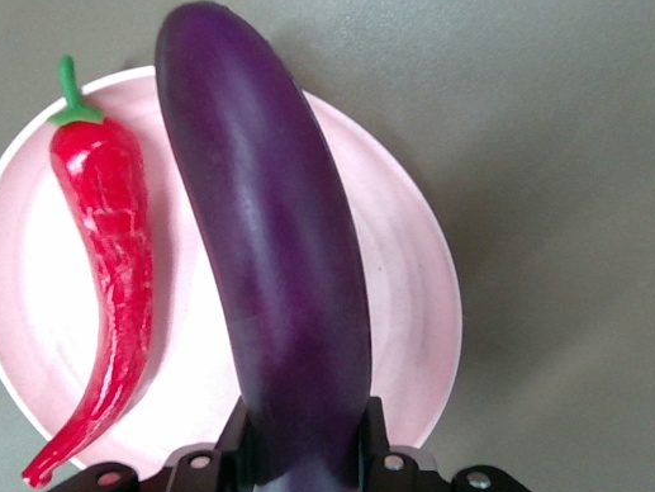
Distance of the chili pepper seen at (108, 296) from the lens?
19.1 cm.

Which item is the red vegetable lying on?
It is lying on the pink plate.

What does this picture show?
A gripper's black jaws are around the end of a purple eggplant above a pink plate that also has a red chili pepper on it, all against a plain grey surface.

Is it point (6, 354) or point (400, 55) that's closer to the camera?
Point (400, 55).

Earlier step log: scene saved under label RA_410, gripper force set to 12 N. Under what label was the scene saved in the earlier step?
RA_410

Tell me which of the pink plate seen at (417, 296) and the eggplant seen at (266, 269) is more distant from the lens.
The pink plate.

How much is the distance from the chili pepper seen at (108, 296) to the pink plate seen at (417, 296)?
12.0 cm.

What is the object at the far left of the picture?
It is a red chili pepper with a green stem.

